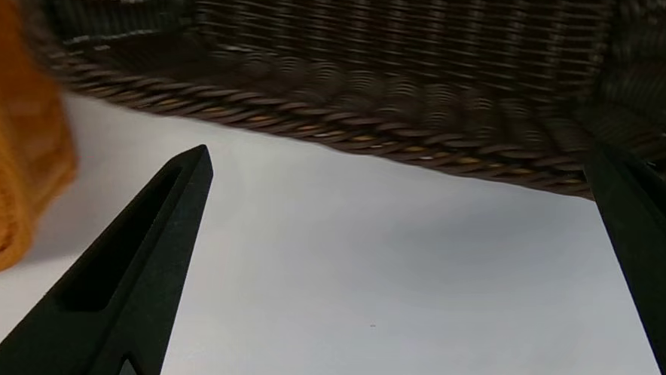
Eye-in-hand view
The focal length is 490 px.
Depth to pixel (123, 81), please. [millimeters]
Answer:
About 231 millimeters
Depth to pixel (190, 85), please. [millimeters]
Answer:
About 227 millimeters
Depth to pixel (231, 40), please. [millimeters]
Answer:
About 309 millimeters
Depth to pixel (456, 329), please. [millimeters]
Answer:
About 322 millimeters
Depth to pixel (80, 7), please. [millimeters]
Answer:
About 252 millimeters
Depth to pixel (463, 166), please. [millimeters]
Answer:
About 205 millimeters
